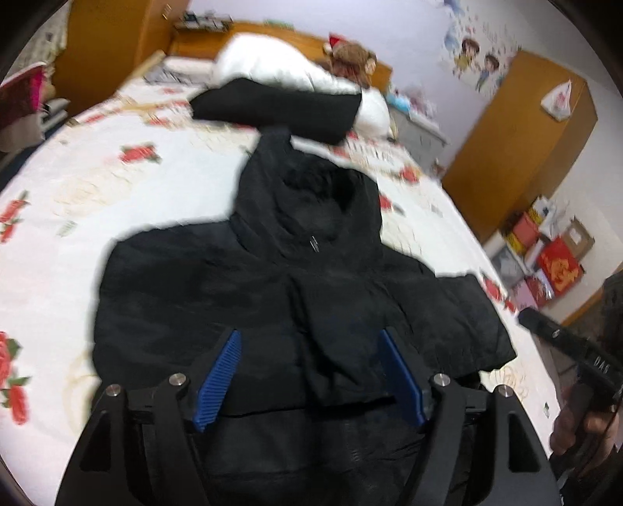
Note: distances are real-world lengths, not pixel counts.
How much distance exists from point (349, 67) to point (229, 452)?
1595 millimetres

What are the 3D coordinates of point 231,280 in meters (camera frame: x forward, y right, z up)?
(0.205, -0.067, -0.011)

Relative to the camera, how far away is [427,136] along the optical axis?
1.209m

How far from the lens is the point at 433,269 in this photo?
1.496 feet

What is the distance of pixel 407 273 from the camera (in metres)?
0.328

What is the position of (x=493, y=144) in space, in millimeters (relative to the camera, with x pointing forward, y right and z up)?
(1356, 1558, 1026)

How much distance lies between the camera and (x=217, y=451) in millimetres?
128

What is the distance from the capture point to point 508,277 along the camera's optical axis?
1483 millimetres

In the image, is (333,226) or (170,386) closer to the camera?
(170,386)

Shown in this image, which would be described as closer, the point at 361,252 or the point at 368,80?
the point at 361,252

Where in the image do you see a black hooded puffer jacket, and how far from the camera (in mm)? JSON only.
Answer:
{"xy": [296, 280], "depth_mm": 235}

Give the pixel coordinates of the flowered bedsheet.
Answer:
[77, 195]

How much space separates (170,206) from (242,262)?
207 millimetres

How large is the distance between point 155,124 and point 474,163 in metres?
2.258

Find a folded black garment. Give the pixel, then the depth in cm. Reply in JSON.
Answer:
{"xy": [276, 109], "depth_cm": 60.1}

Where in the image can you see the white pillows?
(272,58)

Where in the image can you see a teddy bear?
[350,58]

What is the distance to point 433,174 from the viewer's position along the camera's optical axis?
1.346 meters

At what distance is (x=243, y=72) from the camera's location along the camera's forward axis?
696 mm

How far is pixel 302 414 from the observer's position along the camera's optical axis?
175 millimetres

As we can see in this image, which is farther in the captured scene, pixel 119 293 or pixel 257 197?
pixel 257 197

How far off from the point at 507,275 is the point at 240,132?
83.45 inches
